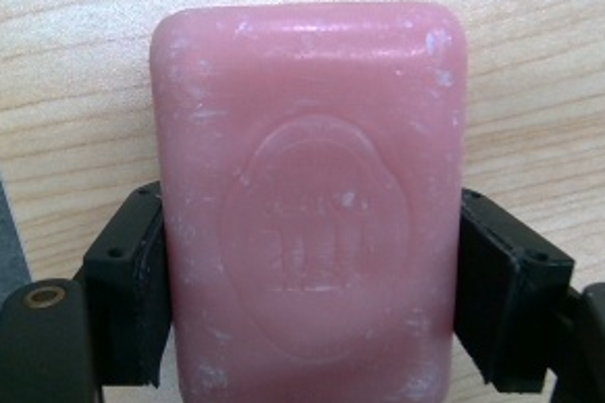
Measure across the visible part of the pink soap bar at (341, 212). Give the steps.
Real size ≈ 4.4 cm
Endpoints: (165, 216), (458, 210)
Apparent size = √((458 - 165)² + (216 - 210)²) = 293 px
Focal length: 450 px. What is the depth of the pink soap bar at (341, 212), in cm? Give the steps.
Depth = focal length × real size / apparent size = 450 × 4.4 / 293 = 6.8 cm
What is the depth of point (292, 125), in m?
0.063
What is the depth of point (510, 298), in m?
0.066
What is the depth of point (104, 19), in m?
0.096
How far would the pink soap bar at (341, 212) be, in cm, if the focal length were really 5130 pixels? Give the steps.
Depth = focal length × real size / apparent size = 5130 × 4.4 / 293 = 77.0 cm
